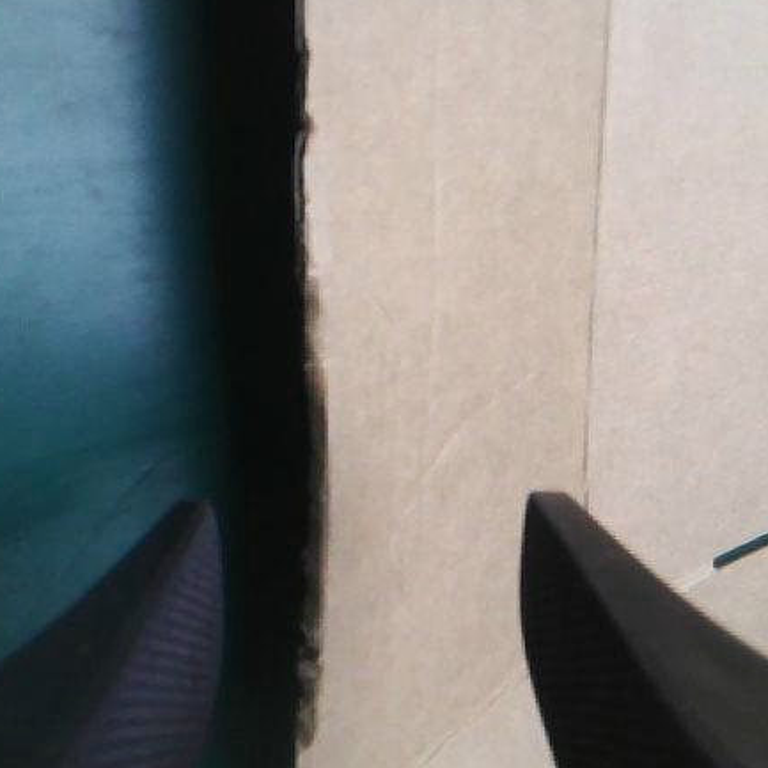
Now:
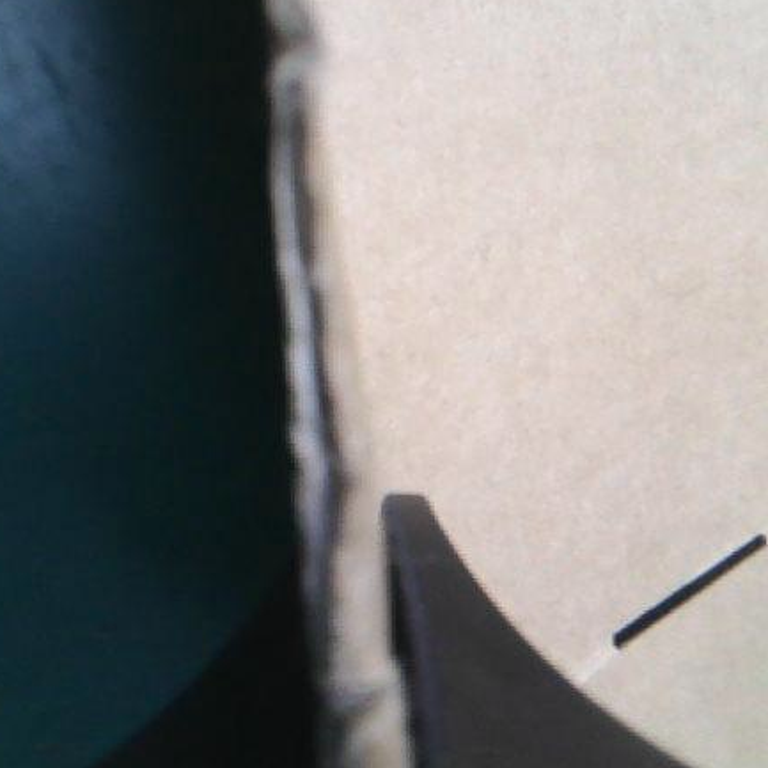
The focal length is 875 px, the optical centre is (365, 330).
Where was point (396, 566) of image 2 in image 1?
on the gripper
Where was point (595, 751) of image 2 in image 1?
on the gripper
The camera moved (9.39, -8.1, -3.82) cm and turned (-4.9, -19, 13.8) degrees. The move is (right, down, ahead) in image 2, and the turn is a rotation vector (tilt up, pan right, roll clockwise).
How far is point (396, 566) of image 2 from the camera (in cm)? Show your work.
Same point in image 1: it moves with the camera, so can't triangulate
Estimated depth ≈ 9.6 cm
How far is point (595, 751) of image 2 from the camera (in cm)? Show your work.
Same point in image 1: it moves with the camera, so can't triangulate
Estimated depth ≈ 6.3 cm
